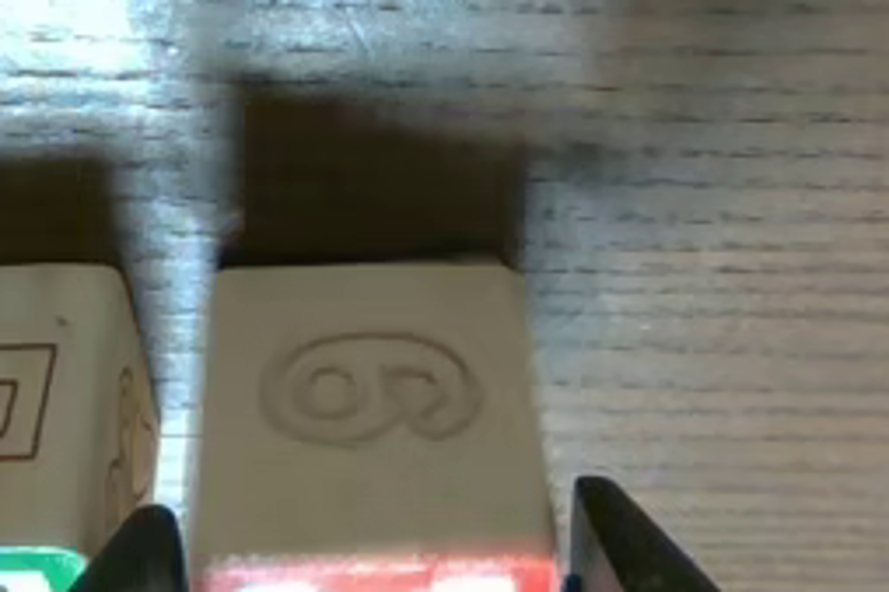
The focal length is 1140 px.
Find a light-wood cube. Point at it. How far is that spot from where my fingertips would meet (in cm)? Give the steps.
Where the fingertips would meet: at (344, 586), depth ≈ 9.5 cm
Light-wood cube: at (376, 565), depth ≈ 8.5 cm
Forward = object depth - fingertip depth = 8.5 - 9.5 = -1.0 cm
Right of the fingertips ≈ 0.2 cm
Down from the fingertips ≈ -0.5 cm
Distance = √(forward² + right² + down²) = √((-1.0)² + 0.2² + (-0.5)²) = 1.1 cm
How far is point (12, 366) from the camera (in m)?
0.10
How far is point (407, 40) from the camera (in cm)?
9.3
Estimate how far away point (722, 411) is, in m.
0.13
